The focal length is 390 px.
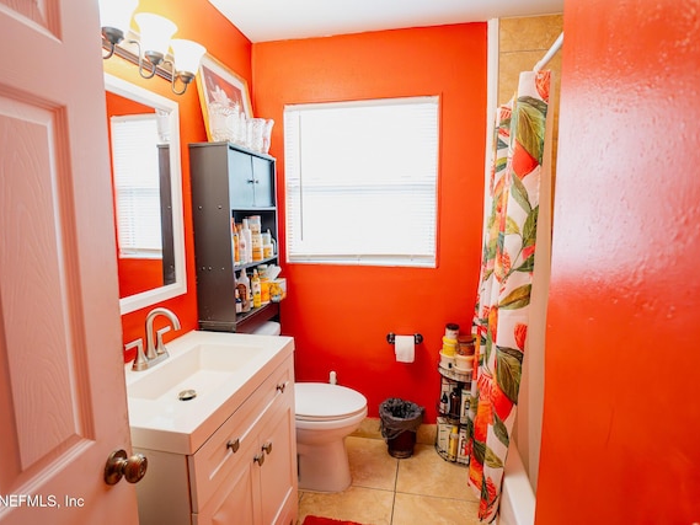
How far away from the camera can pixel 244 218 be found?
212 cm

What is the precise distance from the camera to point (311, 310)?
2507 mm

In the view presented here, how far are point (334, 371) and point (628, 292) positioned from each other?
2.12m

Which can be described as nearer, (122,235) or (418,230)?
(122,235)

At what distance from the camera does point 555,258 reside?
32.4 inches

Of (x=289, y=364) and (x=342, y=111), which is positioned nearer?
(x=289, y=364)

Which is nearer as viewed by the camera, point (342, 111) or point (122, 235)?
point (122, 235)

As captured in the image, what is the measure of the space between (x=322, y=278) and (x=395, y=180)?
0.76 metres

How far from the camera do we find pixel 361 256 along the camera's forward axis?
242 cm

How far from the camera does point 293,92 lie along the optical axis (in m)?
2.36

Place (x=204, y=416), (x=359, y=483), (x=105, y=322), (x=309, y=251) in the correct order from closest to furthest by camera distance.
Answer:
1. (x=105, y=322)
2. (x=204, y=416)
3. (x=359, y=483)
4. (x=309, y=251)

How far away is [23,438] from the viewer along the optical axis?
1.89ft

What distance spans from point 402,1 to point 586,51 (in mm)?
1588

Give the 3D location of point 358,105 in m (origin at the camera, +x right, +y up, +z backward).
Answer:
(0.05, 0.94, -2.31)

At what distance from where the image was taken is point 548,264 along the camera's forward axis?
1526 mm

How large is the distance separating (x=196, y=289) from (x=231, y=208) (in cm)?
44

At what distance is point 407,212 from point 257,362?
1.32m

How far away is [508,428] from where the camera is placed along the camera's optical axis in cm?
156

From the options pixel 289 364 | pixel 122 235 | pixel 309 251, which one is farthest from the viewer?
pixel 309 251

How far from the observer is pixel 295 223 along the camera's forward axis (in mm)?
2470

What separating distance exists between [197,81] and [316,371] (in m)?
1.82

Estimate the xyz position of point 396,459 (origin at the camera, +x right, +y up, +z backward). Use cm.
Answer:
(28, -117, -230)

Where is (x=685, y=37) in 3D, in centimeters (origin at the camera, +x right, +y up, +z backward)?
(37, 25, -43)
